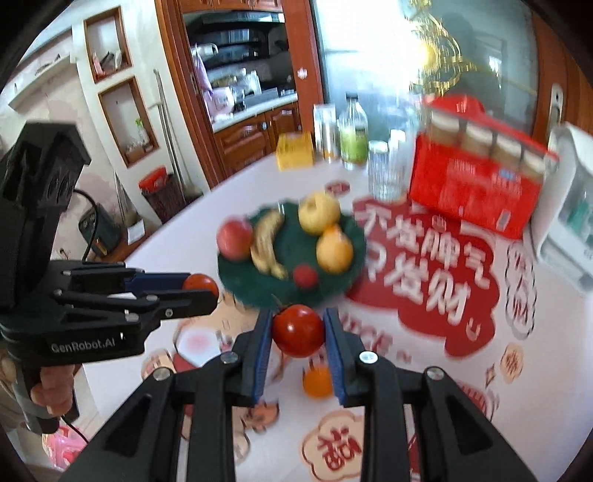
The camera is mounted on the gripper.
Q1. Is it the spot at x=120, y=259 or the round orange at pixel x=317, y=381 that's farther from the camera?
A1. the spot at x=120, y=259

Q2. The round red stemmed tomato at pixel x=298, y=330 — depth?
A2. 101 millimetres

Q3. If I'm looking through this camera, how far away is the spot at x=348, y=172?
A3. 551 millimetres

Q4. Give me the direct distance from the round orange at pixel x=317, y=381 to the round red stemmed tomato at pixel x=298, y=330.
A4. 147 millimetres

Q5. Which is further into the scene, the spot at x=242, y=243 or the spot at x=139, y=214?
A5. the spot at x=139, y=214

Q6. Could you estimate how far the spot at x=145, y=121 is from the camera?
A6. 1100 millimetres

Q7. So how far is the spot at x=120, y=259 from the spot at x=490, y=228?
A7. 1637 millimetres

